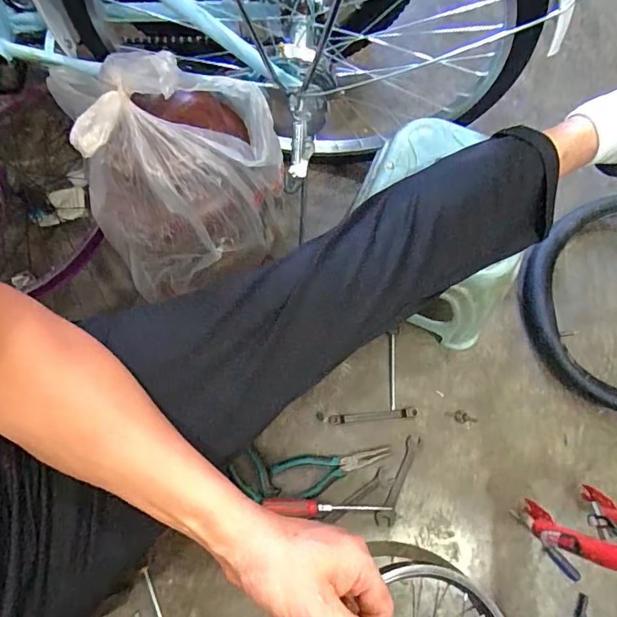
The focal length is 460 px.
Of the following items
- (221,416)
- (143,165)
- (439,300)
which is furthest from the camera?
(439,300)

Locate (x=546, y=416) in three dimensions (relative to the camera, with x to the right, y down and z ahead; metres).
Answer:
(0.395, 0.178, 0.768)

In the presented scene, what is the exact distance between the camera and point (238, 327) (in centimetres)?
43.2

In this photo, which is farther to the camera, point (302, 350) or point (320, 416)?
point (320, 416)

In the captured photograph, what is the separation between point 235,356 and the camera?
1.409ft

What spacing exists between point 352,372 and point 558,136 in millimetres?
459

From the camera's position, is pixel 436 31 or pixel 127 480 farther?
pixel 436 31

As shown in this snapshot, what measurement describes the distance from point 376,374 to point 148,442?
541 mm

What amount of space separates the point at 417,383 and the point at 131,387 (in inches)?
21.51

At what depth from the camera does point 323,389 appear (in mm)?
783

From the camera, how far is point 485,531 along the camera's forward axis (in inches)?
28.52

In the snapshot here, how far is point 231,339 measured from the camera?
426 mm

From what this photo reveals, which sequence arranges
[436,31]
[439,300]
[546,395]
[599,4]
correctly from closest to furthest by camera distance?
[436,31] < [439,300] < [546,395] < [599,4]

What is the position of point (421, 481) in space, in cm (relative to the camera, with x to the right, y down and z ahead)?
(18.1, 27.5, 73.7)

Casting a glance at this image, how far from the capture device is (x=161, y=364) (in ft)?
1.313

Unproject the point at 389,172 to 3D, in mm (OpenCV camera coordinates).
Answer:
(112, -187, 640)

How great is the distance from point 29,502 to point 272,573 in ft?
0.626

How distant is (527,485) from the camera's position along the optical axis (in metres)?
0.730

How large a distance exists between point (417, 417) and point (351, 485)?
0.509 feet

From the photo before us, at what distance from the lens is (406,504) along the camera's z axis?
0.726 meters

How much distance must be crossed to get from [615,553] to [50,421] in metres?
0.591

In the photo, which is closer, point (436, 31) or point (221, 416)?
point (221, 416)

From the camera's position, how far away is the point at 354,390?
0.779 meters
